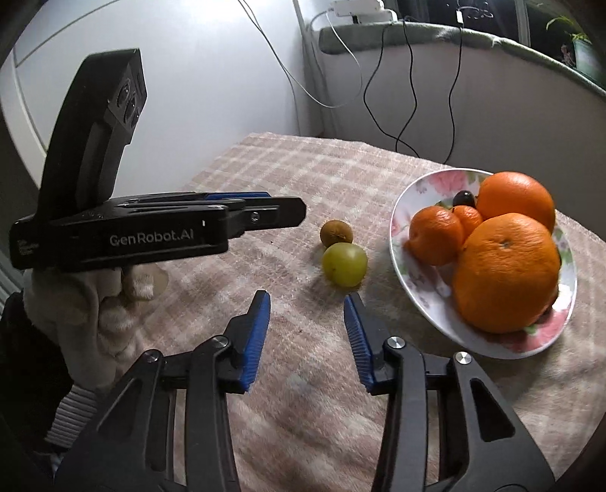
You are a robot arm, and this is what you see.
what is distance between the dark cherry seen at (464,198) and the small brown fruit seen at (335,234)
Estimated: 11.7 centimeters.
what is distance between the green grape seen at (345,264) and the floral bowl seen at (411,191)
Estimated: 8.7 centimeters.
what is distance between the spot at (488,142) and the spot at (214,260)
Estimated: 58.0 centimeters.
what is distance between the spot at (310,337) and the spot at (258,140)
Estimated: 36.0 centimeters.
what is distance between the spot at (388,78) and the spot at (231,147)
Estimated: 37.8 centimeters.
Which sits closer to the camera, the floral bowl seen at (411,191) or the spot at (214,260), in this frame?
The floral bowl seen at (411,191), by the look of it.
